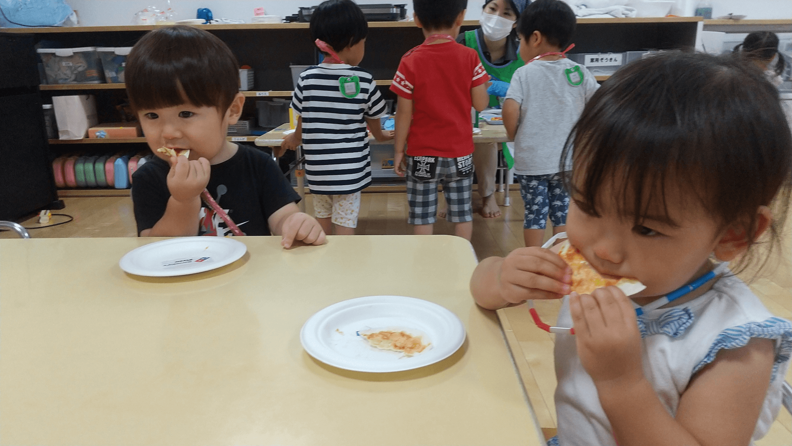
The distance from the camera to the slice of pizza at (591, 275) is 60 cm.
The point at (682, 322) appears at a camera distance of 59 cm.
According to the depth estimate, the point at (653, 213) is 54 cm from the camera.
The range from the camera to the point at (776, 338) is 56 cm.
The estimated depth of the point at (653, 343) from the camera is 61 cm.
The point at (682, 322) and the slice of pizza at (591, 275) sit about 9 cm from each other.
